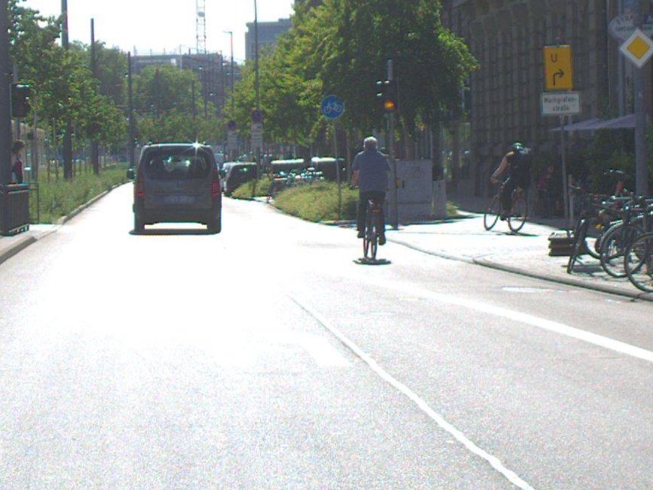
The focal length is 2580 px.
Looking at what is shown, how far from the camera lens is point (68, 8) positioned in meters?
65.6

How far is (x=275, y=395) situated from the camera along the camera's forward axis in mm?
16370

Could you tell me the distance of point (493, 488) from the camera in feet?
39.9

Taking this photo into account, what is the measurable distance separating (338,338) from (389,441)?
7.65 m

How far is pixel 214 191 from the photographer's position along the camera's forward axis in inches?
2023

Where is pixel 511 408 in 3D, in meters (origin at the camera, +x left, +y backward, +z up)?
(-1.14, -16.00, -1.00)

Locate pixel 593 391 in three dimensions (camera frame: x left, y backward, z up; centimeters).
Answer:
(-178, -1742, -98)

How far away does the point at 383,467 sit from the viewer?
13037 mm

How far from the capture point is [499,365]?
19.4 metres

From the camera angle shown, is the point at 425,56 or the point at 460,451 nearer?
the point at 460,451

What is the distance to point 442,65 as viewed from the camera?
212 ft

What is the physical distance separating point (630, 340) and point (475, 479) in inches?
397

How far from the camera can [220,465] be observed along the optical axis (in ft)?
42.0

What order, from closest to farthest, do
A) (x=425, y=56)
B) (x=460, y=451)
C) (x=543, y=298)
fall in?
(x=460, y=451)
(x=543, y=298)
(x=425, y=56)

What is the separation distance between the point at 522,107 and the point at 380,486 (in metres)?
68.1

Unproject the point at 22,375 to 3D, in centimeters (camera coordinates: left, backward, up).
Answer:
(211, -1793, -91)

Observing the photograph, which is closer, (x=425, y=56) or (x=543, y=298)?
(x=543, y=298)

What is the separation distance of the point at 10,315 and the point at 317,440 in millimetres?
10513

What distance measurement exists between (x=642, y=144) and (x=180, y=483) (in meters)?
43.8

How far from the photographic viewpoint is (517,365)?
19.4m

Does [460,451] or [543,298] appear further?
[543,298]

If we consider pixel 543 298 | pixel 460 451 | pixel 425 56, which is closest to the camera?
pixel 460 451

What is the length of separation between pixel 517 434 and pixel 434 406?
1673 mm
